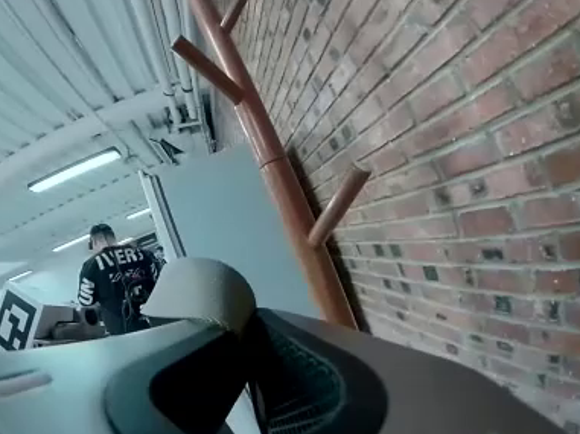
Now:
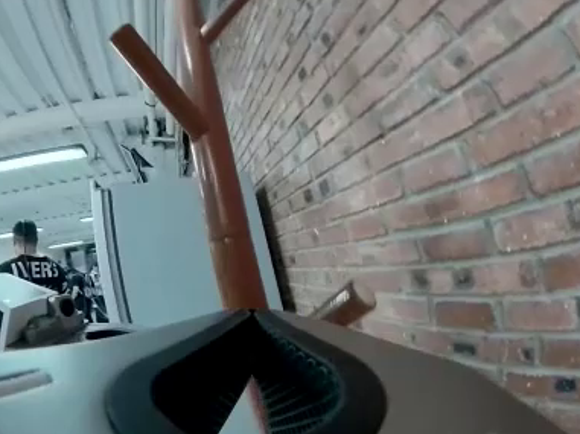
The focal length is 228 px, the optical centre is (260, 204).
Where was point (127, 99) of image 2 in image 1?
[145, 95]
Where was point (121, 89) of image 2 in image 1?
[137, 87]
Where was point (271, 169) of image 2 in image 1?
[296, 128]
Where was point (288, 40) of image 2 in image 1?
[287, 6]
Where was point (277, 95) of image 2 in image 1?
[288, 58]
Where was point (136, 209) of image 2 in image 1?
[184, 186]
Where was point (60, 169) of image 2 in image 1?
[98, 175]
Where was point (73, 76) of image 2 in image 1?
[91, 86]
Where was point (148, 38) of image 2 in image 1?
[153, 33]
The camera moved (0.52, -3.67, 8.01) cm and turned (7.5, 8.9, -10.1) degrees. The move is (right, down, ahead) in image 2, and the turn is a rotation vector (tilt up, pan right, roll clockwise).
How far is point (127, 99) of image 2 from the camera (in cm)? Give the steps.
In image 1: (145, 95)
Lens distortion: too large to triangulate
Depth ~ 201.8 cm
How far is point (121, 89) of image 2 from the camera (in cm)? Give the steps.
In image 1: (137, 87)
Lens distortion: too large to triangulate
Depth ~ 192.9 cm
